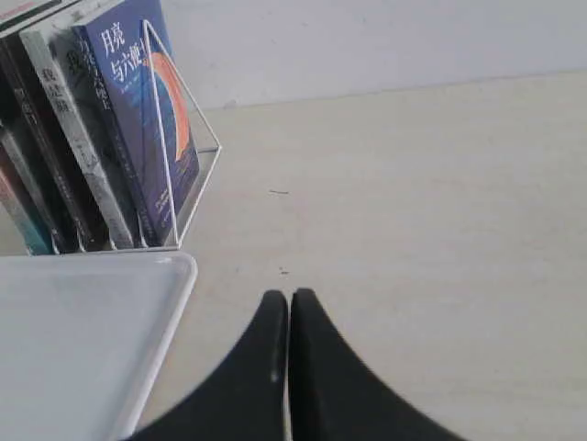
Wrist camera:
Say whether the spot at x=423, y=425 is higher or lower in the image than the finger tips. lower
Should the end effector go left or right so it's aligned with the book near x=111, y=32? left
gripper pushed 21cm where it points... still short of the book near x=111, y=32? yes
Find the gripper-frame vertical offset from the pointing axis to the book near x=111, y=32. up by 7.1cm
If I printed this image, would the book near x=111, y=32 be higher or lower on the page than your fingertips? higher
